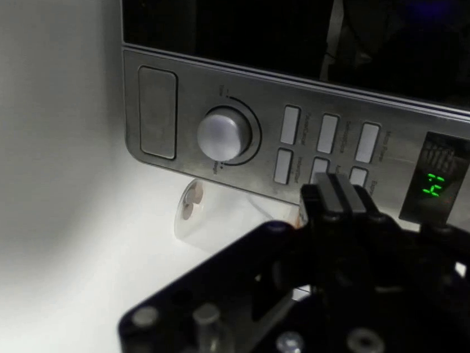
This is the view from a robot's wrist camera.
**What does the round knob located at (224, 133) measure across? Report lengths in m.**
0.033 metres.

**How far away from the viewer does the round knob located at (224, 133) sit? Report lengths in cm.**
23.7 centimetres.

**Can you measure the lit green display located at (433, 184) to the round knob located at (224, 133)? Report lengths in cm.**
11.8 centimetres.

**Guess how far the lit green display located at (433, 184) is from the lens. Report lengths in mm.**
214 millimetres.

